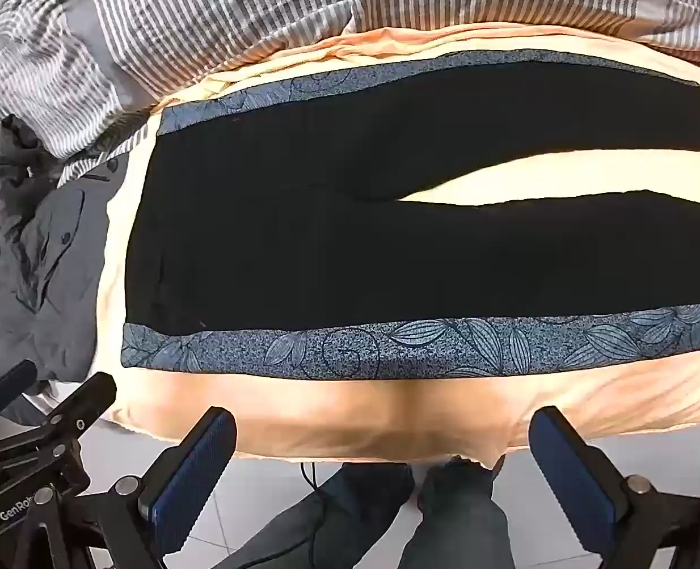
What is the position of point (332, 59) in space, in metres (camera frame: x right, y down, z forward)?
(-0.031, -0.308, 0.410)

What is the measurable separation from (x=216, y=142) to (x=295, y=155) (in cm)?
11.5

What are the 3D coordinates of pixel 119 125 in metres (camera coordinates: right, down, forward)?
(-0.404, -0.278, 0.466)

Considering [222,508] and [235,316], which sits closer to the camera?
[235,316]

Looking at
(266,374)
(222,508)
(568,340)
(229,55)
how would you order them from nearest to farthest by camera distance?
(568,340), (266,374), (229,55), (222,508)

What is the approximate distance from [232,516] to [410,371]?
91.6 centimetres

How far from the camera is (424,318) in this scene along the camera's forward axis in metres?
0.28

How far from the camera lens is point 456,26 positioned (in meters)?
0.36

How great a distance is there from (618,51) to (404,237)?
433mm

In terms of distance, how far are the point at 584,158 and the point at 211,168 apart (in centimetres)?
40.7

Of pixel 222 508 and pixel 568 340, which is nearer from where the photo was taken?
pixel 568 340

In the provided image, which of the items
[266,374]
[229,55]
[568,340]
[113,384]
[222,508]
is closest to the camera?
[113,384]

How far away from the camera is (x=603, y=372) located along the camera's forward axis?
0.25m

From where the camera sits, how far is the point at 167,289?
0.35 m

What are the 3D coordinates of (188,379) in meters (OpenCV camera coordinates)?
(-0.187, 0.105, 0.361)

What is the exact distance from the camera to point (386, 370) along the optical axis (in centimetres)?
28.3

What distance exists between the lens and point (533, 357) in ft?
0.83

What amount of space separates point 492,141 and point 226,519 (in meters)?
1.12

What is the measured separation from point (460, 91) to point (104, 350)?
0.55 m

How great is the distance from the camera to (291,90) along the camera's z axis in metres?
0.39

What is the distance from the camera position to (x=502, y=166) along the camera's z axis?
303 millimetres

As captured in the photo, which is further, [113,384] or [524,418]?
[524,418]

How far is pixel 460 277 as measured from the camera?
0.28m
